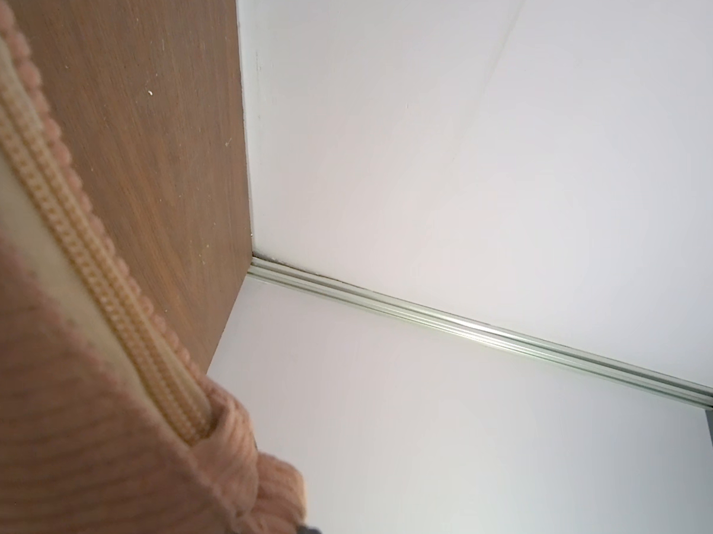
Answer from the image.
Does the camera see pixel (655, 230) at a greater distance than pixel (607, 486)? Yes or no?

no

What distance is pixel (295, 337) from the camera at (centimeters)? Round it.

76 centimetres

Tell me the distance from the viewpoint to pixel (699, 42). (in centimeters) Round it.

44 centimetres

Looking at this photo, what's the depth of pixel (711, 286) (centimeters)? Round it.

64 centimetres

